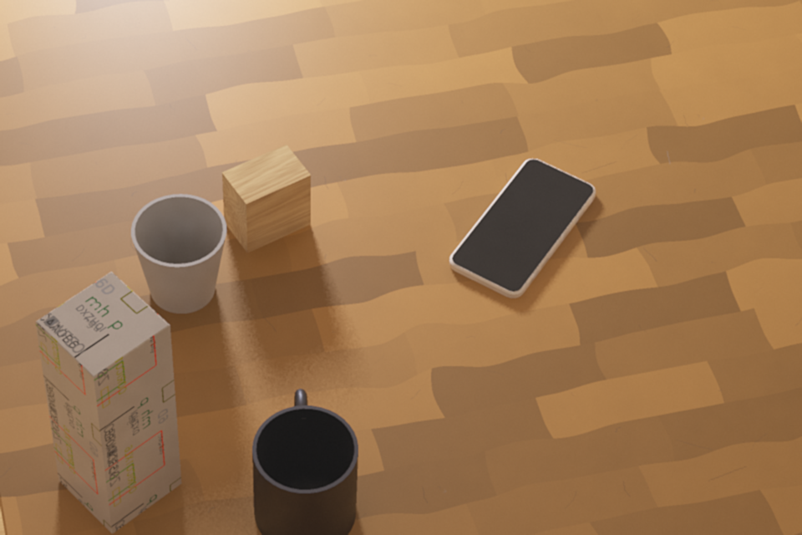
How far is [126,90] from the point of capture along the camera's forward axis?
207.8 cm

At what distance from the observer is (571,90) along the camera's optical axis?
2098 millimetres

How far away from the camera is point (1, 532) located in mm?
2867

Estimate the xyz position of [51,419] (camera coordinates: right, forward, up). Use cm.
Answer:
(-27.0, 173.5, -11.7)

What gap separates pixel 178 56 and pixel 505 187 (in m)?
0.343

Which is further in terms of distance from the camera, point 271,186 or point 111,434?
point 271,186

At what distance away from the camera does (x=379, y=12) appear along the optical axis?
84.79 inches

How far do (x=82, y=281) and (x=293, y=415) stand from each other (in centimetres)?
28.1

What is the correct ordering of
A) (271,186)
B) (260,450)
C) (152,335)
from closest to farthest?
(152,335)
(260,450)
(271,186)

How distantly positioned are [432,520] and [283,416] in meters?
0.151

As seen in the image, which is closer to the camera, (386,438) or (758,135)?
(386,438)

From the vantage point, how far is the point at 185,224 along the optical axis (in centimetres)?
191.6

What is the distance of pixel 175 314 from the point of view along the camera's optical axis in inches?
75.38

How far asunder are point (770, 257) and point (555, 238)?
7.50 inches

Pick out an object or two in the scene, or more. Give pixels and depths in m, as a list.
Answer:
- mug [305, 463]: 1.809 m
- box [111, 400]: 1.649 m

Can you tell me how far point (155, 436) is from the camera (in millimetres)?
1729

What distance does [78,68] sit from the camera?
2.093 meters

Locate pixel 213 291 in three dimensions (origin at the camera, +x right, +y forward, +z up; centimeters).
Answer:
(-16.0, 192.0, -2.0)
